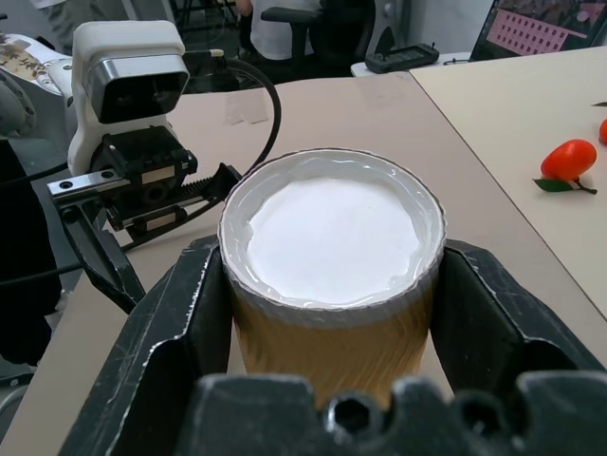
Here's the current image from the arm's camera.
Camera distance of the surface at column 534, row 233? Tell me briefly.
Maybe 12.6 inches.

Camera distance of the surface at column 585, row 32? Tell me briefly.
Maybe 28.6 inches.

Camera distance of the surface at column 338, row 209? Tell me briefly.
Maybe 3.8 inches.

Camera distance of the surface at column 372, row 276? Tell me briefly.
Maybe 3.1 inches.

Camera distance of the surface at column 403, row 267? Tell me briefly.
Maybe 3.1 inches.

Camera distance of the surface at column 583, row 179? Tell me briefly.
Maybe 14.3 inches.

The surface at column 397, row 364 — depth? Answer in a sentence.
It's about 3.2 inches away.

